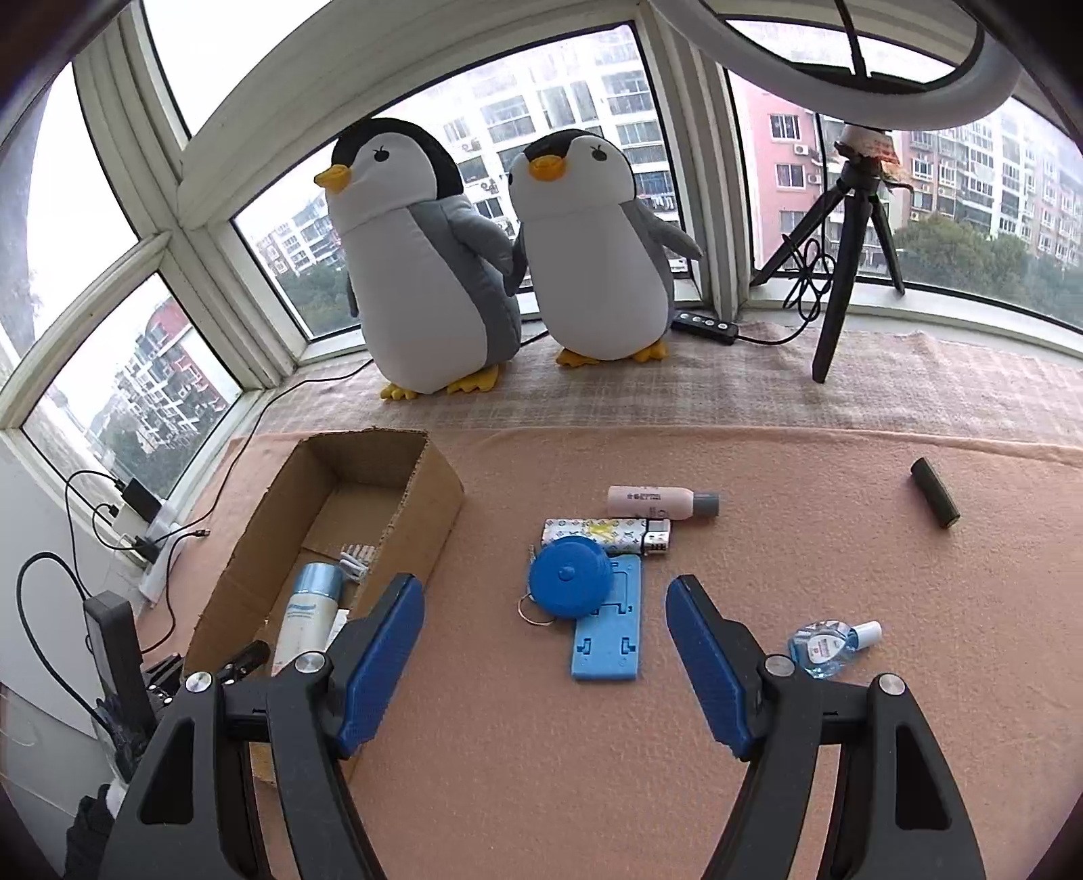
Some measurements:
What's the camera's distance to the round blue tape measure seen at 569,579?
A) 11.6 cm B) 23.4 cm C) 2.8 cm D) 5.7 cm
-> B) 23.4 cm
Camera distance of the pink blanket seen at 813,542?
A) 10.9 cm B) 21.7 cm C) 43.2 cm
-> B) 21.7 cm
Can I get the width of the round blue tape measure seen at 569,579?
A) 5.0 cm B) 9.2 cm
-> A) 5.0 cm
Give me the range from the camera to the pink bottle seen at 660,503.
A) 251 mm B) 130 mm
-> A) 251 mm
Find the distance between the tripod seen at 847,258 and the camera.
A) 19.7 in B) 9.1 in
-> B) 9.1 in
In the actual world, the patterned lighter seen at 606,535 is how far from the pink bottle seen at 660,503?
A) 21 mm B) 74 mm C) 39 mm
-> C) 39 mm
